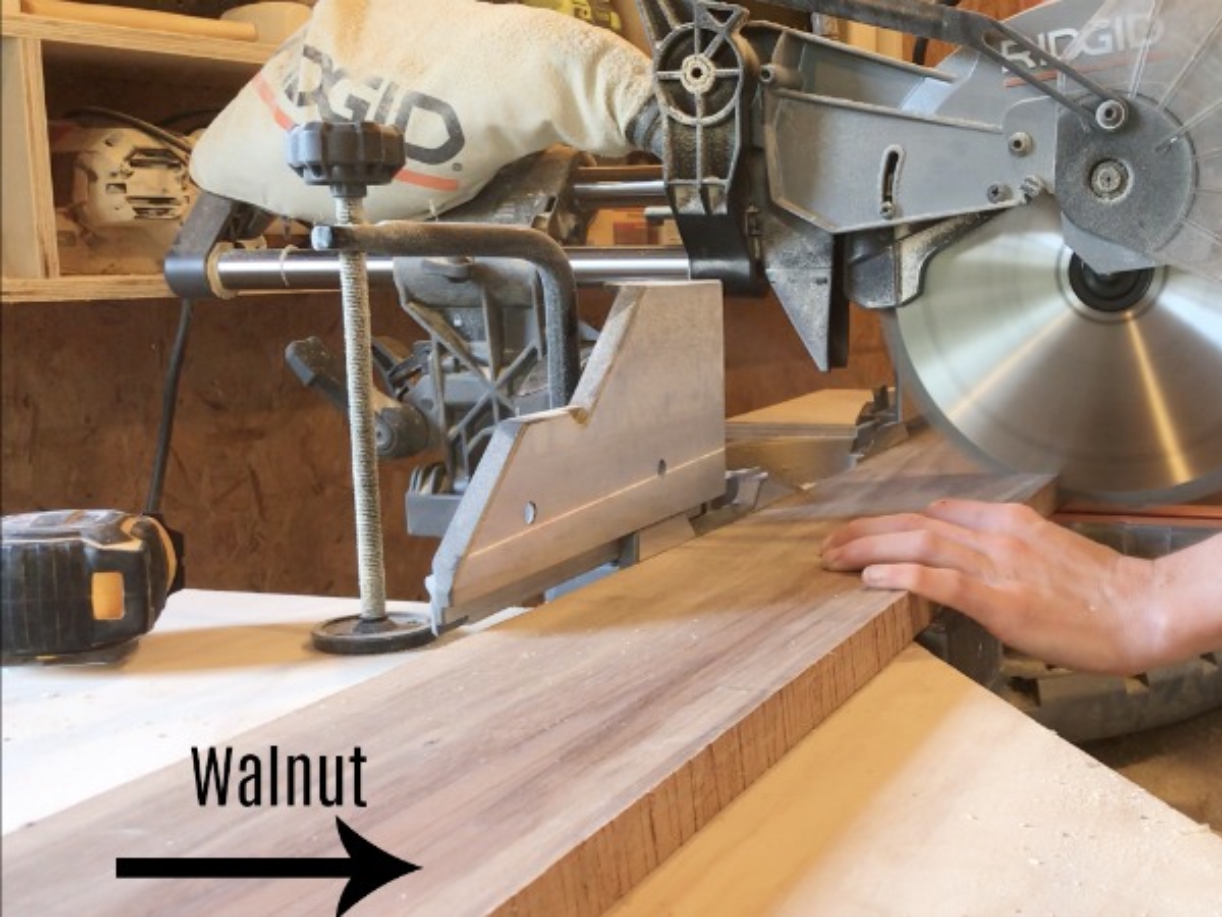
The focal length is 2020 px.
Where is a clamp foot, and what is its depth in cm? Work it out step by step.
Location: (371, 634)
Edge pixels: (312, 638), (432, 630)
Apparent size = sqrt((432 - 312)^2 + (638 - 630)^2) = 120 px
Physical size ≈ 5.3 cm
Depth = focal length * physical size / apparent size = 2020 * 5.3 / 120 = 89.2 cm
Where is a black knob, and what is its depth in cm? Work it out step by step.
Location: (347, 155)
Edge pixels: (288, 151), (406, 157)
Apparent size = sqrt((406 - 288)^2 + (157 - 151)^2) = 118 px
Physical size ≈ 4.8 cm
Depth = focal length * physical size / apparent size = 2020 * 4.8 / 118 = 82.2 cm
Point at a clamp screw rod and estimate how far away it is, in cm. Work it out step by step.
Location: (349, 192)
Edge pixels: (345, 123), (373, 649)
Apparent size = sqrt((373 - 345)^2 + (649 - 123)^2) = 527 px
Physical size ≈ 21.7 cm
Depth = focal length * physical size / apparent size = 2020 * 21.7 / 527 = 83.2 cm
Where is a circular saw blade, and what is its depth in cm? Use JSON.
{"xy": [1084, 367], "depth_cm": 122.9}
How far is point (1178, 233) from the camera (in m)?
1.122
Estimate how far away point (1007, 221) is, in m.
1.192
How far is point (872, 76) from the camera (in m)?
1.183
